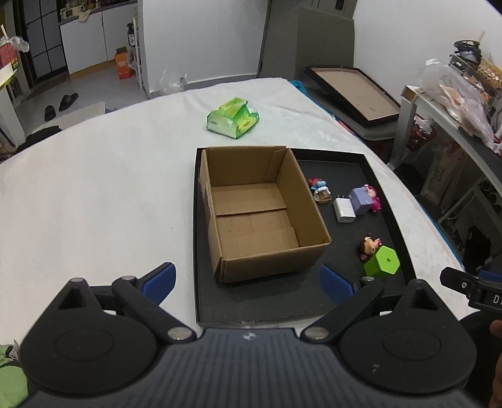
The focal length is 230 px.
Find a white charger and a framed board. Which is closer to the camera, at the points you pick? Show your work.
White charger: pixel (344, 209), depth: about 44.7 cm
Framed board: pixel (355, 94), depth: about 83.8 cm
Depths: 44.7 < 83.8
Closer to the camera: white charger
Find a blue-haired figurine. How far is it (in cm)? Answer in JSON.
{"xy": [321, 190], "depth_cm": 46.7}
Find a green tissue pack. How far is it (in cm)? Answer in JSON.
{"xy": [233, 118], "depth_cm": 59.0}
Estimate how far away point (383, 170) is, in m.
0.56
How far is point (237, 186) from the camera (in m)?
0.46
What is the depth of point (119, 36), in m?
1.74
